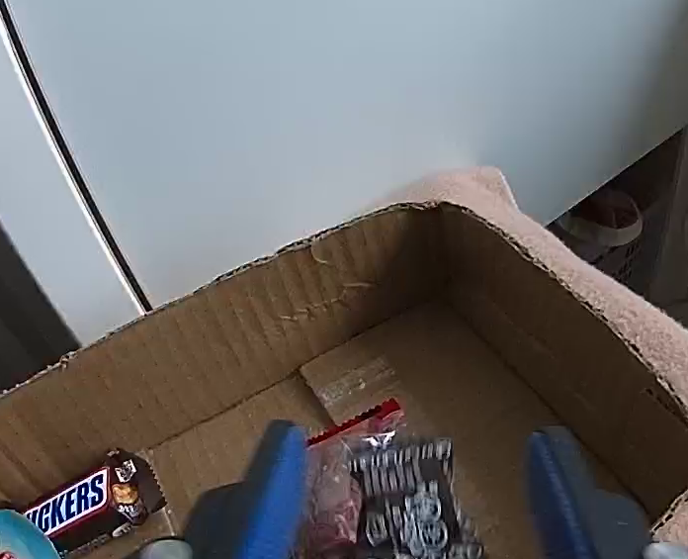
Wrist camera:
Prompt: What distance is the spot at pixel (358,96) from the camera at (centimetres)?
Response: 33 centimetres.

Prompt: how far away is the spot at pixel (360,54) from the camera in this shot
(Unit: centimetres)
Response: 31 centimetres.

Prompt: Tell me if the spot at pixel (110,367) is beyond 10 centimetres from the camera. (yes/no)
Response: Yes.

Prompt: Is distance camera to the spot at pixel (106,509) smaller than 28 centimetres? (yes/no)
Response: Yes.

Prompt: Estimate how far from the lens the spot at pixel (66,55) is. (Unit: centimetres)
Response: 22 centimetres.

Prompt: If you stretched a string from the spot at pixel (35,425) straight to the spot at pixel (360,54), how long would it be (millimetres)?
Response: 244 millimetres.

